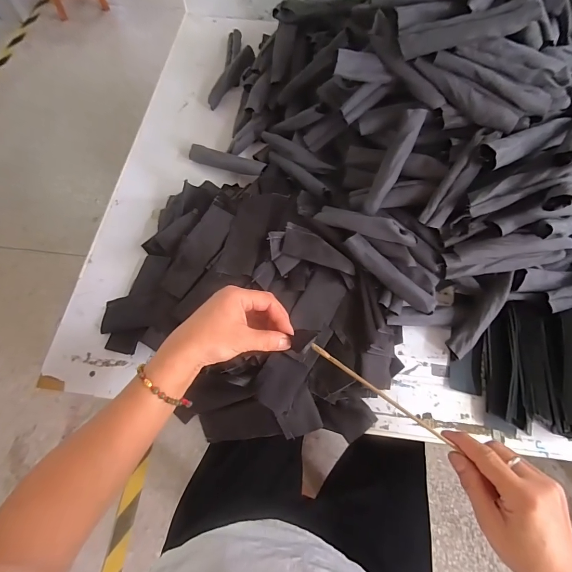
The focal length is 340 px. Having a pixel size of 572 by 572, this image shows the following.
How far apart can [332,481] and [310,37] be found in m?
0.768

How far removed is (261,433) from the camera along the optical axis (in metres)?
0.461

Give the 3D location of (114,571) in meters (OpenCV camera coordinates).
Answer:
(-0.510, 0.848, 1.010)

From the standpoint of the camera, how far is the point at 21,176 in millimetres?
1524

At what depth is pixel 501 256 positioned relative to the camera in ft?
1.499

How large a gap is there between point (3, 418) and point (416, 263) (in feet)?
4.812

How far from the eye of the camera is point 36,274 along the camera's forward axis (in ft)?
4.971

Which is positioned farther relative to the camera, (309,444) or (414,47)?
(309,444)

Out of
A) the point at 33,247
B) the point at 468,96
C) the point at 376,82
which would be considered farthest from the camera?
the point at 33,247

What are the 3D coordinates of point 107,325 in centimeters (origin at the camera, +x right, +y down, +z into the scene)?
(-26.0, 5.7, 49.8)

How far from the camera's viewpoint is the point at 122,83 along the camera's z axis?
1619 mm

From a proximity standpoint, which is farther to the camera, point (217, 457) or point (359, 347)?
point (217, 457)

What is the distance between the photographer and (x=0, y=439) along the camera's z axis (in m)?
1.212

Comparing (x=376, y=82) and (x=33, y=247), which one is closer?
(x=376, y=82)

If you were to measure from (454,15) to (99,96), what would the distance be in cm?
165.6

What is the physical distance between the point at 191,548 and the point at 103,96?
1.815m

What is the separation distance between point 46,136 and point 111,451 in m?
1.723

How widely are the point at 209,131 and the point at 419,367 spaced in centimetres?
55.9

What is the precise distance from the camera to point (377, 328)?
462 mm

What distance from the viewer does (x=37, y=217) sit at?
1526 mm

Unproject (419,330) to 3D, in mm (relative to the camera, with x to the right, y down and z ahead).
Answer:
(200, 66, 508)

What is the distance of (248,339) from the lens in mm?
344

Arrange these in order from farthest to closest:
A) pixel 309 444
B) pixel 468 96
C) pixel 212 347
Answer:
pixel 309 444 → pixel 468 96 → pixel 212 347
